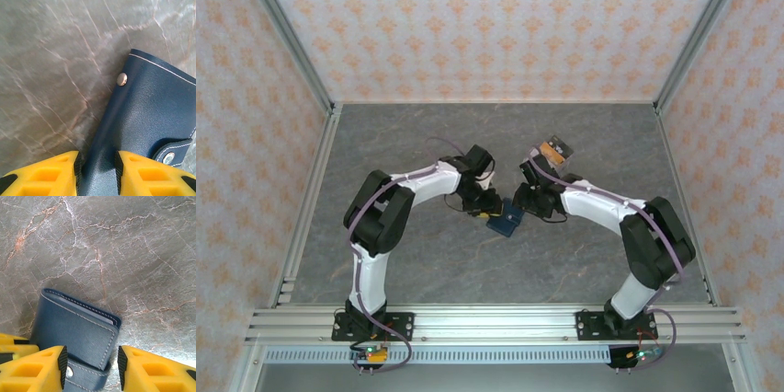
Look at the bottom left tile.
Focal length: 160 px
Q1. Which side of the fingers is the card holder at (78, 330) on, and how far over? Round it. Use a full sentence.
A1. The sideways correction needed to align the end effector with the card holder at (78, 330) is 1 cm left.

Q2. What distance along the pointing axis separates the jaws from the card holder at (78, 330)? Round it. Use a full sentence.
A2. Along the tool axis, the card holder at (78, 330) sits beyond the tool tip by 3 cm.

